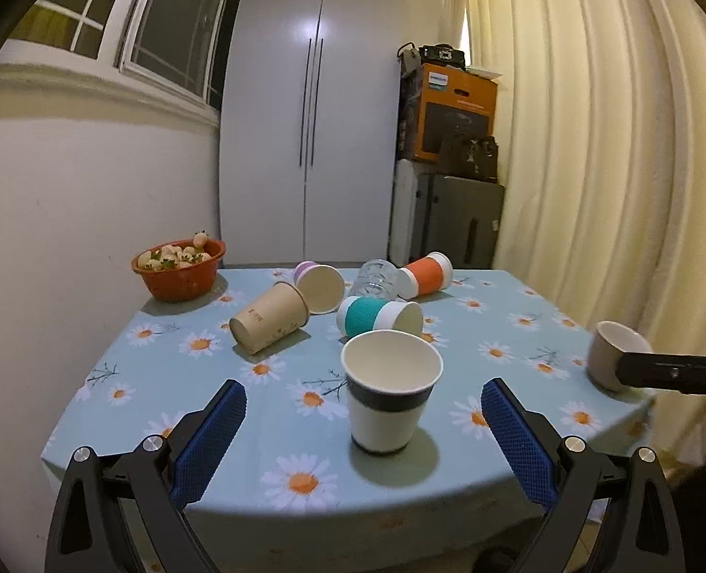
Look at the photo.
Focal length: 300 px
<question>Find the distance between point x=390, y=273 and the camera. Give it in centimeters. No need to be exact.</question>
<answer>45 centimeters</answer>
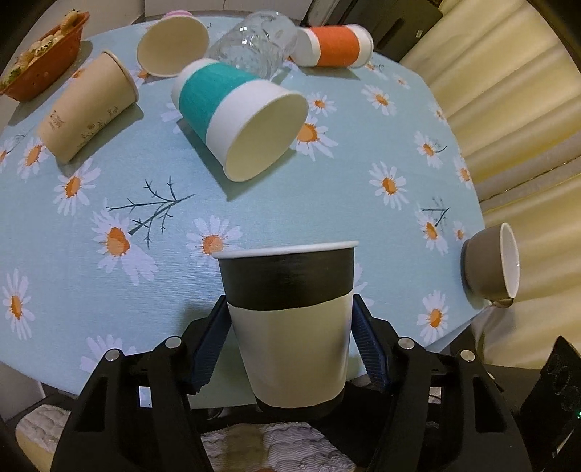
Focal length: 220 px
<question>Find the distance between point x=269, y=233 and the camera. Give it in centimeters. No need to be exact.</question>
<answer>17 centimeters</answer>
